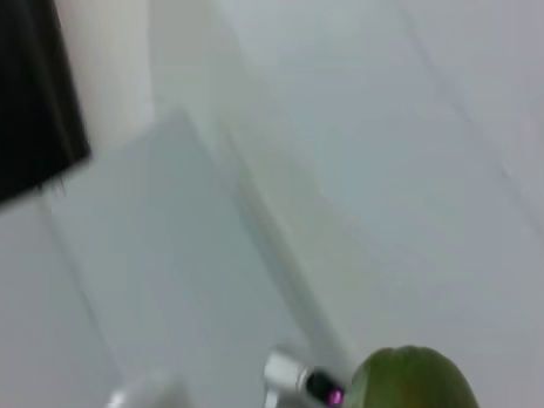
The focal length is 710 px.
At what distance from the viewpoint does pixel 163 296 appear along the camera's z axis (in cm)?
143.6

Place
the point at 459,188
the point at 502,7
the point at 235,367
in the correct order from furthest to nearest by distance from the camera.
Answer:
the point at 235,367, the point at 459,188, the point at 502,7

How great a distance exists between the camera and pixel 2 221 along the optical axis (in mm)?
1530

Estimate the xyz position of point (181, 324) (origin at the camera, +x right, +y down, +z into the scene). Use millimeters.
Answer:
(-183, 242, 1414)

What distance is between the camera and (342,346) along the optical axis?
50.64 inches

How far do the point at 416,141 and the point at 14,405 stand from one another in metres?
1.031

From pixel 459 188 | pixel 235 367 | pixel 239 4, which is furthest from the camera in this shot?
pixel 235 367

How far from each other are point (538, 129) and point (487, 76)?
0.218 feet

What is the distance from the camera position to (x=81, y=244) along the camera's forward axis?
1.497 metres

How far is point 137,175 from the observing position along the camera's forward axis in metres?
1.518

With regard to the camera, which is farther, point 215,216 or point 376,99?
point 215,216

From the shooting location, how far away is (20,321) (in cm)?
145.3

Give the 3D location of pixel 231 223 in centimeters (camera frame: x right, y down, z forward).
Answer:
(-8.3, 3.9, 144.4)

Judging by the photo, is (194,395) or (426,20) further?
(194,395)

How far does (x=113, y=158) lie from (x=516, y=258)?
40.69 inches

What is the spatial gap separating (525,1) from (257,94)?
0.626 m

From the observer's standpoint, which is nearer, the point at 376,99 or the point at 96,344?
the point at 376,99

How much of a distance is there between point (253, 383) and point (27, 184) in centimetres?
316.5

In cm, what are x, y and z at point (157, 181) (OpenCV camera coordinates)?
(-24.3, -4.9, 150.5)

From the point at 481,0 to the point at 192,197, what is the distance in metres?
0.954

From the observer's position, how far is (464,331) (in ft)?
2.784

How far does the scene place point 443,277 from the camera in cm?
84.2

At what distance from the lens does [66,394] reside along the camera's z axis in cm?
140.2
